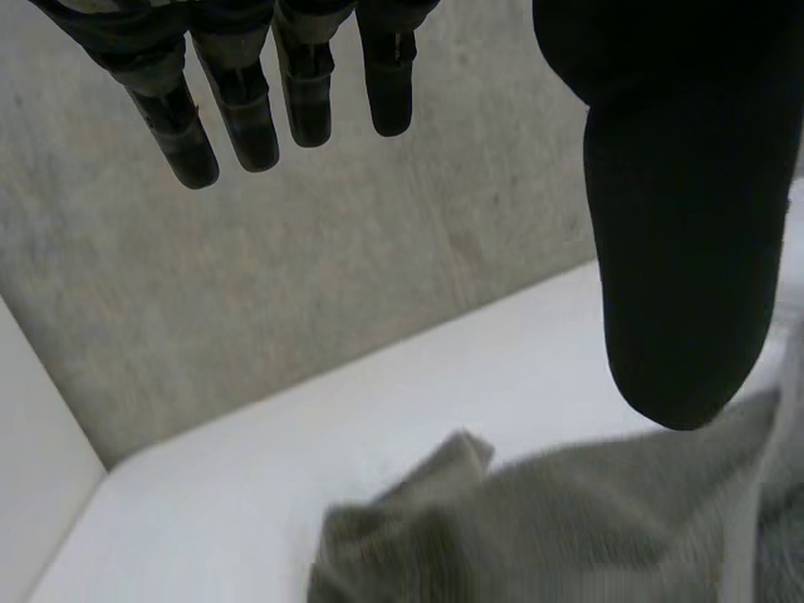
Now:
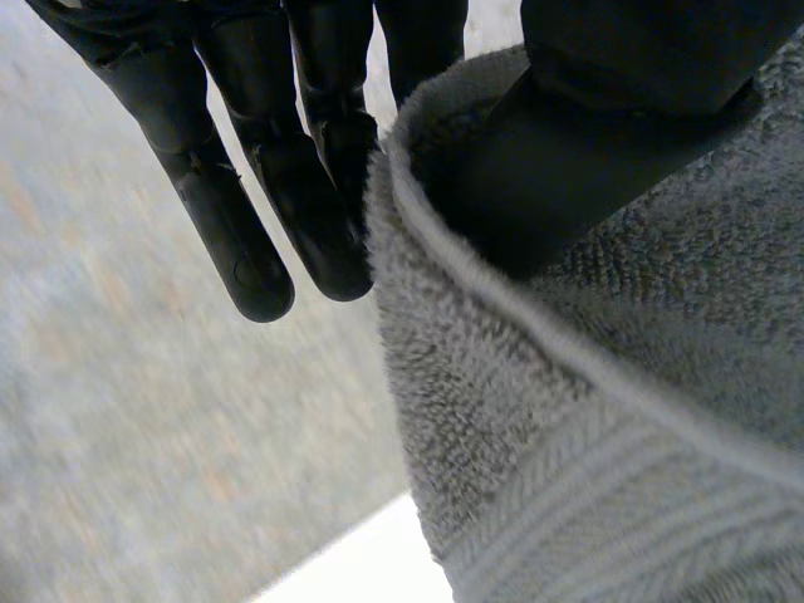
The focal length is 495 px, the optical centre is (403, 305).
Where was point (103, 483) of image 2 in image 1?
[130, 277]
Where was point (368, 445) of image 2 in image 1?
[379, 287]
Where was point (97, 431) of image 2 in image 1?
[125, 228]
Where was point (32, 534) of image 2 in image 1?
[67, 310]
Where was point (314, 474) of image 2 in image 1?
[325, 304]
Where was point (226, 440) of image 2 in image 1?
[246, 258]
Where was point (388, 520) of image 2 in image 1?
[388, 356]
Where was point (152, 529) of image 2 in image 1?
[173, 326]
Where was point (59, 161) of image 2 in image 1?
out of view
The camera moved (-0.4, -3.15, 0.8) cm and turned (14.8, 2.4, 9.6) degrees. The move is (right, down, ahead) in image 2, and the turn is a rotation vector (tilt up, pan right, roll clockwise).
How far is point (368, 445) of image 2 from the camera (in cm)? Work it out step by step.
In image 1: (379, 287)
Lens distortion: small
Corrected for the turn = (379, 287) rotated by (-14.8, -2.4, -9.6) degrees = (365, 422)
Shift in y = 422 − 445 = -23 px
Pixels from centre = 422 − 305 = 117 px
Depth = (focal length × move down − pixels from centre × move ahead) ÷ shift = (495 × (-3.15) − 117 × 0.8) ÷ (-23) = (-1559.25 − 93.6) ÷ (-23) = -1652.85 ÷ (-23) = 71.9 cm
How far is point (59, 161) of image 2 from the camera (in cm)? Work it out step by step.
In image 1: out of view, so can't triangulate
Estimated depth ≈ 62.5 cm
